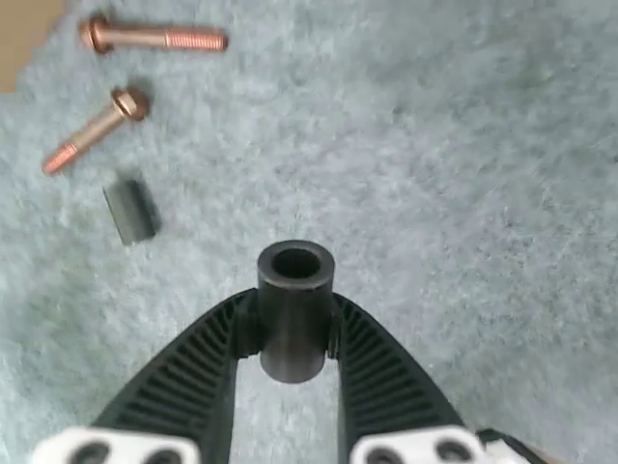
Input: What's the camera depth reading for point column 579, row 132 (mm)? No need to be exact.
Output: 215
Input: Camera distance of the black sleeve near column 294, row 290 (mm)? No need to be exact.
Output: 105
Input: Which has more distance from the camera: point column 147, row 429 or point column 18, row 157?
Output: point column 18, row 157
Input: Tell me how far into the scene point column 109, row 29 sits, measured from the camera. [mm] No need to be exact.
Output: 225
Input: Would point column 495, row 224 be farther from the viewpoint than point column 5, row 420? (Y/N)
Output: N
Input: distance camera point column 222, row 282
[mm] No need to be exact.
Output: 256
